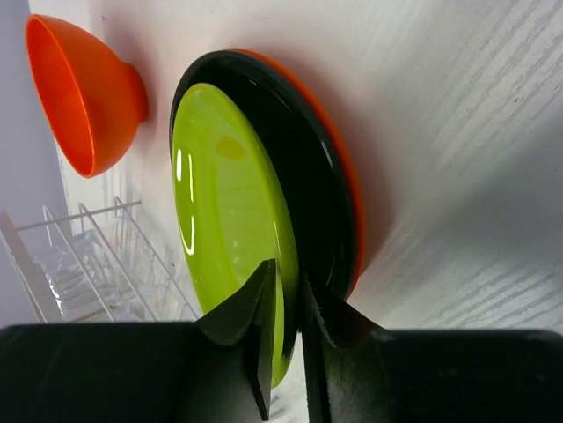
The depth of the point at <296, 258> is 12 centimetres.
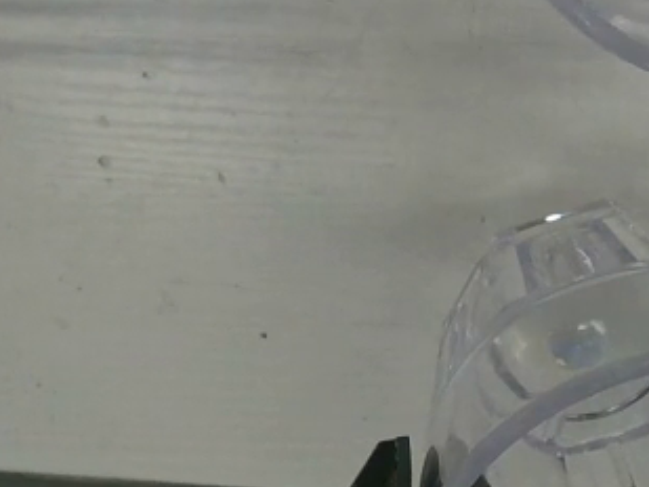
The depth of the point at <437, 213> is 22 centimetres.
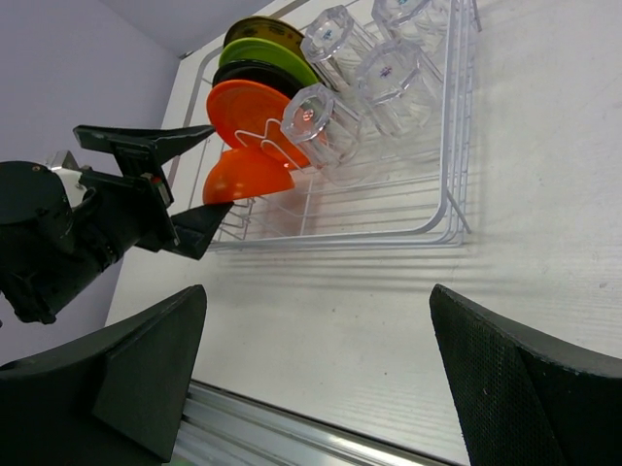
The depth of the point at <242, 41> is 44 centimetres.
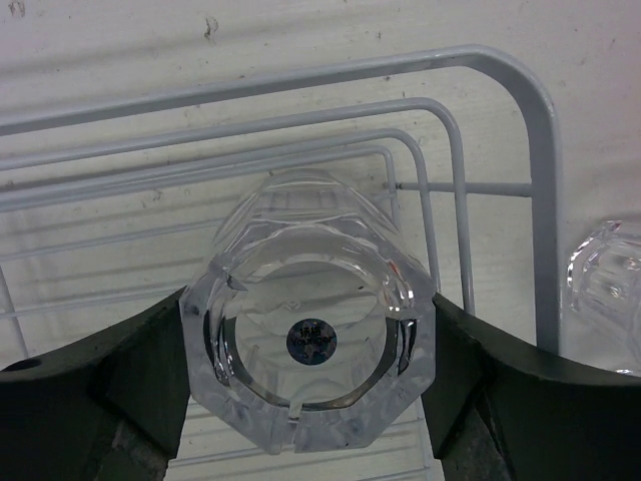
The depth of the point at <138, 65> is 18 centimetres.
